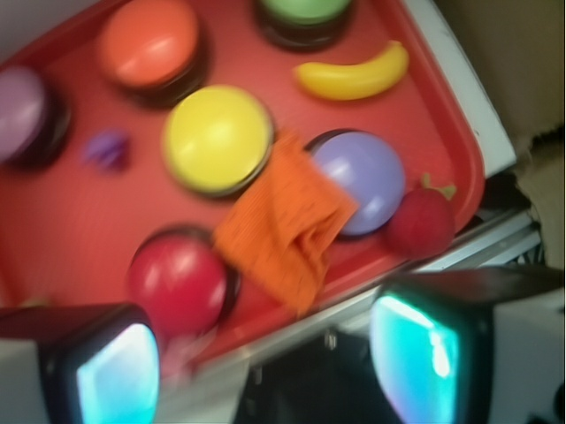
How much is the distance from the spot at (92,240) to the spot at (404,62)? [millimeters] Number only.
293
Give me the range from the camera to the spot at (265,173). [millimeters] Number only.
211
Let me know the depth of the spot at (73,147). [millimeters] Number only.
236
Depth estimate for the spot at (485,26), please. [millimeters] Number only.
219
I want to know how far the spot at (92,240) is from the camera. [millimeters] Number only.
234
